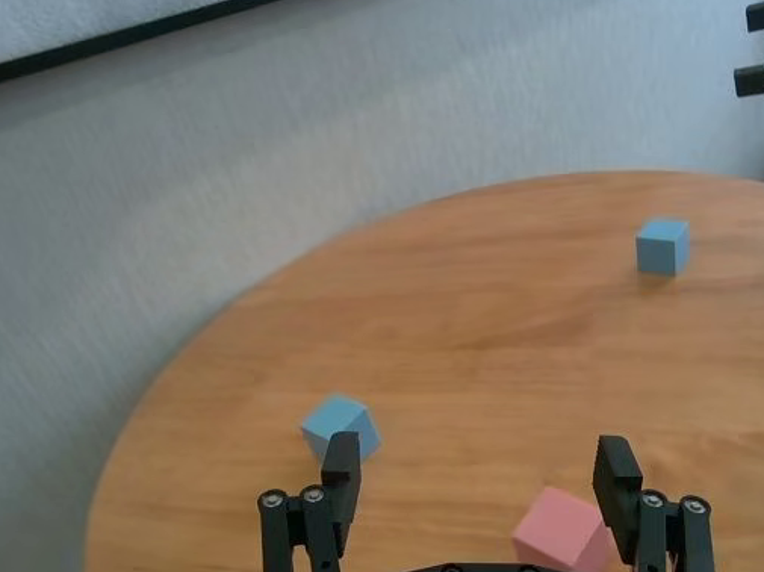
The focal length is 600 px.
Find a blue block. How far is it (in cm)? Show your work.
Location: (664, 238)
Endpoints: (662, 220), (662, 274)
Size in the image = 274 − 220 = 54 px
True size ≈ 4.1 cm
Distance = focal length × true size ÷ size in the image = 600 × 4.1 ÷ 54 = 45.6 cm
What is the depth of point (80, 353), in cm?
50.2
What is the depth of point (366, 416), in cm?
35.3
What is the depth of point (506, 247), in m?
0.544
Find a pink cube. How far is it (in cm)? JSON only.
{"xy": [563, 536], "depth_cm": 24.8}
